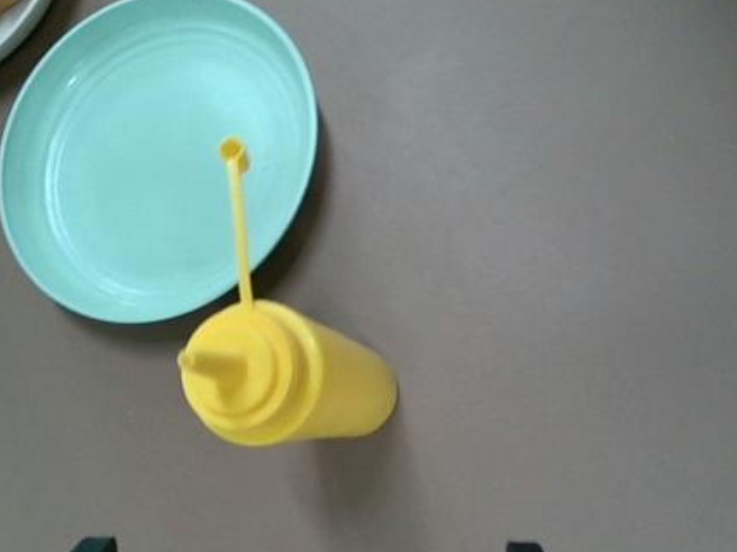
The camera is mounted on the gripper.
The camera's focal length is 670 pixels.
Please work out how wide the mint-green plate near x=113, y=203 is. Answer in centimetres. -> 19.8 cm
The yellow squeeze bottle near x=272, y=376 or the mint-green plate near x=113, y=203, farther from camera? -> The mint-green plate
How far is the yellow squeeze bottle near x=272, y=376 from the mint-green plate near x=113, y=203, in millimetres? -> 243 mm
